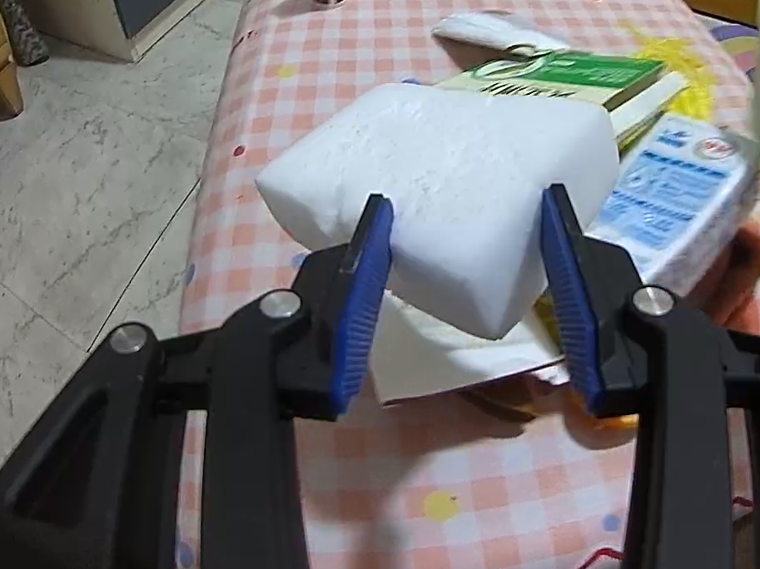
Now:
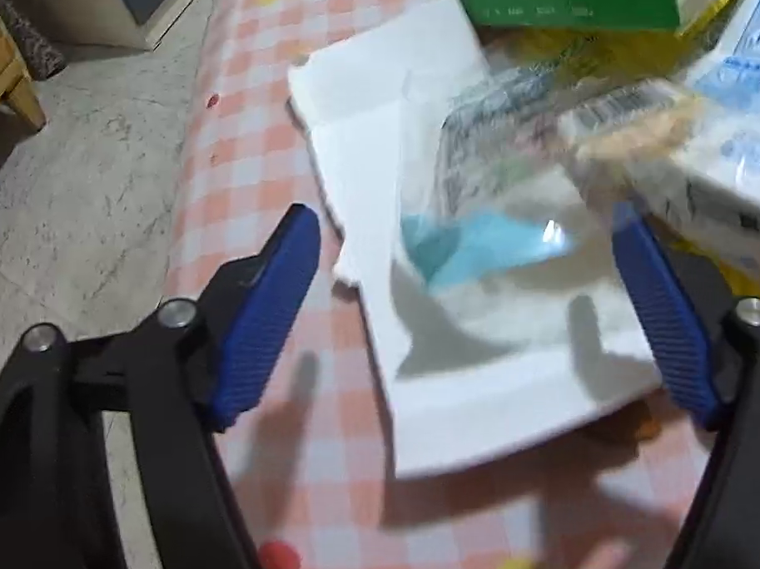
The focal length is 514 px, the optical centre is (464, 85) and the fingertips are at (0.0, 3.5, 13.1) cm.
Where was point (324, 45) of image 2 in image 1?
[330, 123]
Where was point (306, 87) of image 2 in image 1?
[318, 156]
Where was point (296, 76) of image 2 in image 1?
[308, 144]
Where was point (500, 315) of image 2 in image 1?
[442, 330]
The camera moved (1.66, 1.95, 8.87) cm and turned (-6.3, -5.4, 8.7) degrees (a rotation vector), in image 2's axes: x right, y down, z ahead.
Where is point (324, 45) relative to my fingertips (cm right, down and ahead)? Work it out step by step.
Same point in image 1: (330, 123)
Lens distortion: small
Without the rotation = (330, 123) rotated by (6.3, 5.4, -8.7) degrees = (384, 82)
Shift in x = 384 - 324 = 60 px
Pixels from centre = 384 - 464 = -80 px
Depth = (focal length * move right - pixels from centre * move ahead) / shift = (514 * 1.66 - (-80) * 8.87) / 60 = (853.24 - (-709.6)) / 60 = 1562.84 / 60 = 26.0 cm
Right of the camera ≈ -7.3 cm
Down from the camera ≈ -2.1 cm
From the fingertips = (right, down, depth) - fingertips = (-7.3, -2.1, 26.0) - (0.0, 3.5, 13.1) = (-7.3, -5.6, 12.9) cm
Between the fingers? no
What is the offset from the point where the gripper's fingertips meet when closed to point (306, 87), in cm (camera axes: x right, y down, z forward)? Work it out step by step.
Same point in image 1: (318, 156)
Lens distortion: small
Without the rotation = (318, 156) rotated by (6.3, 5.4, -8.7) degrees = (378, 115)
Shift in x = 378 - 306 = 72 px
Pixels from centre = 378 - 464 = -86 px
Depth = (focal length * move right - pixels from centre * move ahead) / shift = (514 * 1.66 - (-86) * 8.87) / 72 = (853.24 - (-762.82)) / 72 = 1616.06 / 72 = 22.4 cm
Right of the camera ≈ -7.1 cm
Down from the camera ≈ 0.1 cm
From the fingertips = (right, down, depth) - fingertips = (-7.1, 0.1, 22.4) - (0.0, 3.5, 13.1) = (-7.1, -3.4, 9.3) cm
Between the fingers? no
